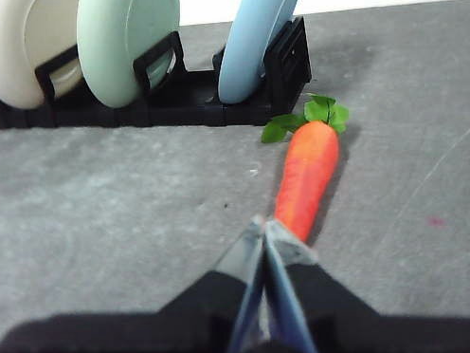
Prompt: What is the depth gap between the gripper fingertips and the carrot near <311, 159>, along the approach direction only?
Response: 7.3 in.

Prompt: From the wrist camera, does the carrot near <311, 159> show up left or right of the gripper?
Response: Right.

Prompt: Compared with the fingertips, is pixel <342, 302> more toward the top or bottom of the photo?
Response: Bottom.

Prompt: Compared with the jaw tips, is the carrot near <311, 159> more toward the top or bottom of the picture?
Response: Top.

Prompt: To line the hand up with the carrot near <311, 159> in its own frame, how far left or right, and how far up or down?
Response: 1.4 in right, then 2.1 in down.

